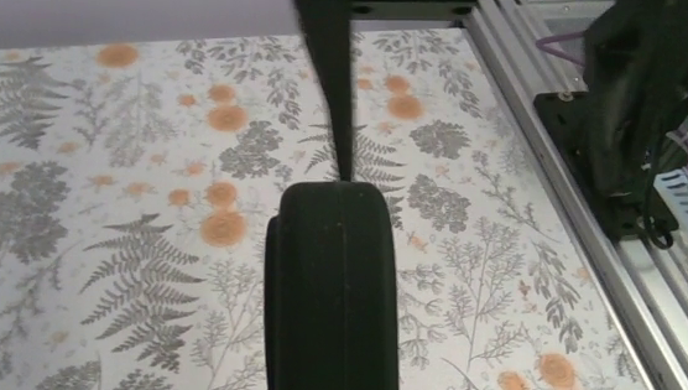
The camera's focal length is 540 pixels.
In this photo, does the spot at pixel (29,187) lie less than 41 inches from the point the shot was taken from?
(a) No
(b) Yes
b
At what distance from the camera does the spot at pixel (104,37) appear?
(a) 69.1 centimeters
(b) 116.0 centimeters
a
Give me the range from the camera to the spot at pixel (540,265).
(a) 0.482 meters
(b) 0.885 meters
a
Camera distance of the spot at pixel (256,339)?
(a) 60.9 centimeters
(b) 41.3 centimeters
b
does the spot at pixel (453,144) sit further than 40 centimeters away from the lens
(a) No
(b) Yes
b
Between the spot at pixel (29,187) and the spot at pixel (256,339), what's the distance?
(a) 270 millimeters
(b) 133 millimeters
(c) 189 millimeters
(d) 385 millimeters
a
